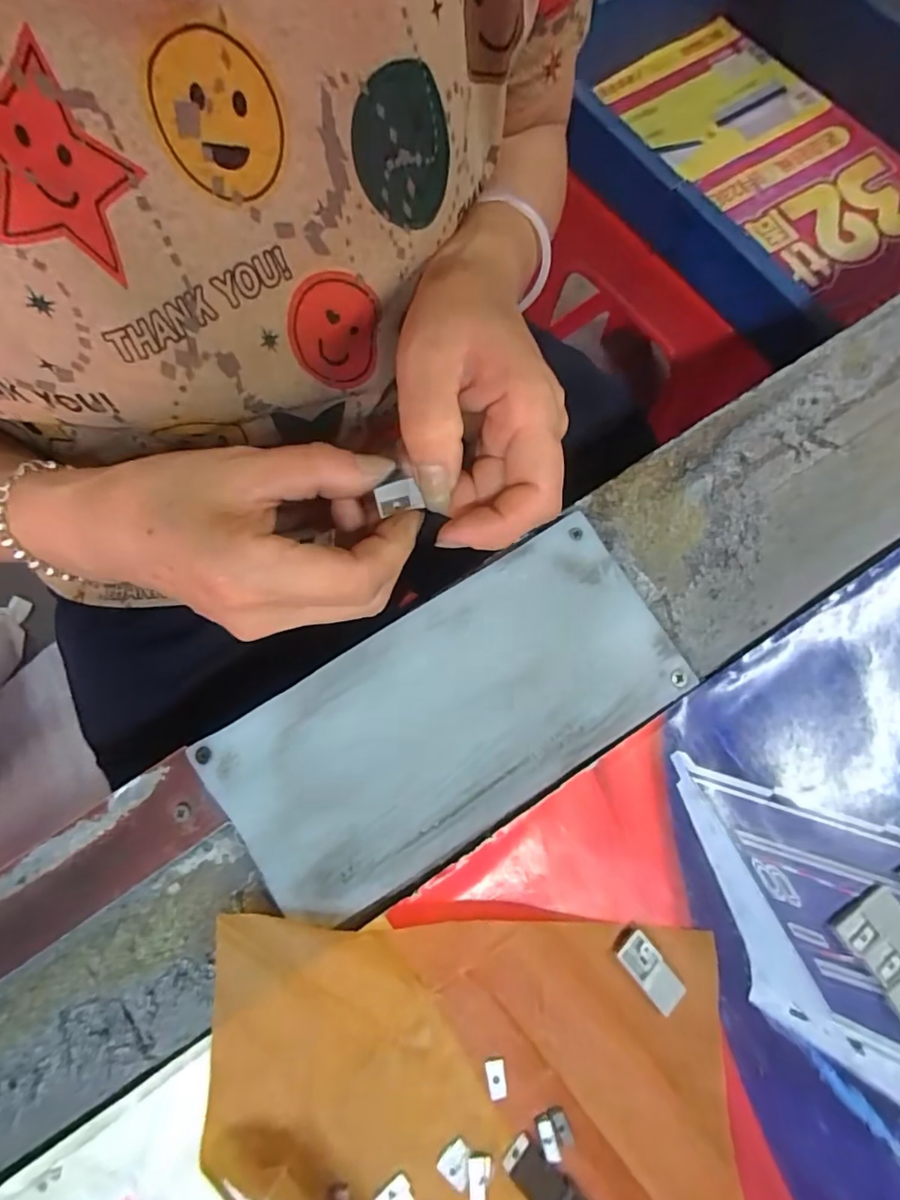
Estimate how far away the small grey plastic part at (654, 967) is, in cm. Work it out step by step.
Endpoints: (622, 936), (677, 1006)
Actual size: about 3.4 cm
Size in pixels = sqrt((677 - 622)^2 + (1006 - 936)^2) = 89 px
Focal length: about 550 px
Distance = focal length * actual size / size in pixels = 550 * 3.4 / 89 = 21.0 cm
